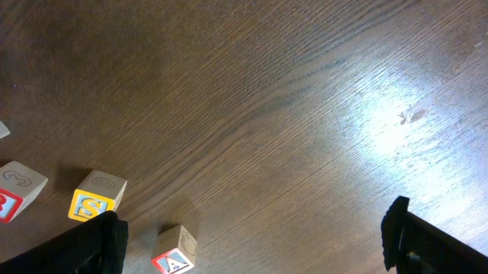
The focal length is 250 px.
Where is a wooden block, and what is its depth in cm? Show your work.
Pixel: (173, 254)
Edges: (154, 247), (195, 251)
Size in pixels = √((195 - 154)² + (251 - 247)²) = 41 px
Physical size ≈ 3.9 cm
Distance from the camera = focal length × physical size / size in pixels = 250 × 3.9 / 41 = 23.8 cm
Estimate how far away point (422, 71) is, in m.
0.212
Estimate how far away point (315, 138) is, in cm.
22.6
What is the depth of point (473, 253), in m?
0.061
